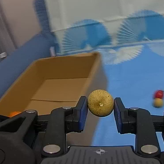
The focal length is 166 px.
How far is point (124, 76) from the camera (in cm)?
62.0
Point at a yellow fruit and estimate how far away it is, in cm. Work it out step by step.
Position in the image: (100, 102)
Endpoints: (100, 89), (100, 117)
Span in the image = 117 − 89 = 28 px
True span ≈ 2.4 cm
Distance from the camera = focal length × true span ÷ span in the image = 166 × 2.4 ÷ 28 = 14.2 cm
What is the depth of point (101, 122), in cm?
45.5
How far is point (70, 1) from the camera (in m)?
0.796
